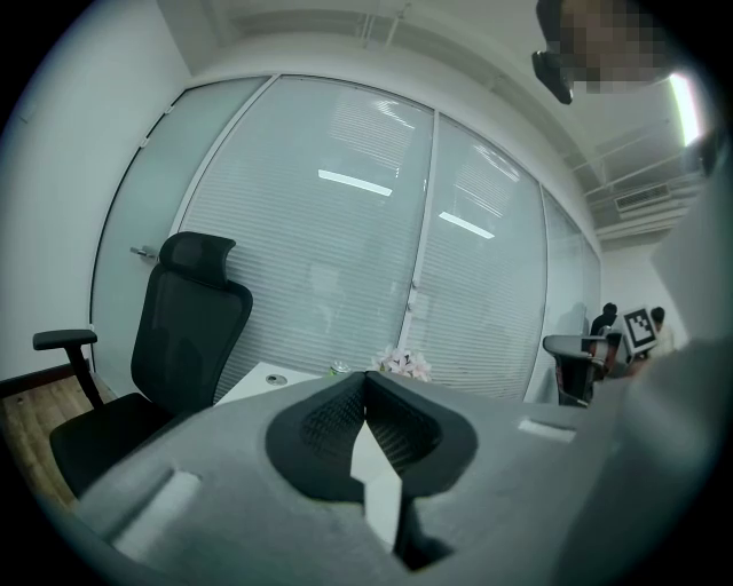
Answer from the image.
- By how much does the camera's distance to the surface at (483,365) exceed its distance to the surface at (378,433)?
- 27.7 inches
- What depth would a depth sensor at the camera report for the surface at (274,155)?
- 24.2 inches
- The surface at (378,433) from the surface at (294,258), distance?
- 25.6 inches
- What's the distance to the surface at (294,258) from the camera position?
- 24.9 inches
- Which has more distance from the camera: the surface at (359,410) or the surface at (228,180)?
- the surface at (228,180)
